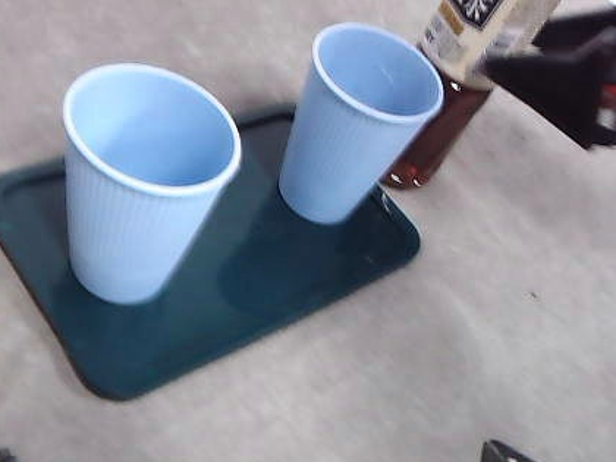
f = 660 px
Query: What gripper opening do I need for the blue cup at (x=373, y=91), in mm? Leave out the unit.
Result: 72
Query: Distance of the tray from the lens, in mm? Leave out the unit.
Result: 431
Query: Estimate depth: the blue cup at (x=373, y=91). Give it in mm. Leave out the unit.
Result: 444
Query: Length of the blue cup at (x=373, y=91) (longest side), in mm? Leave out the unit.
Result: 125
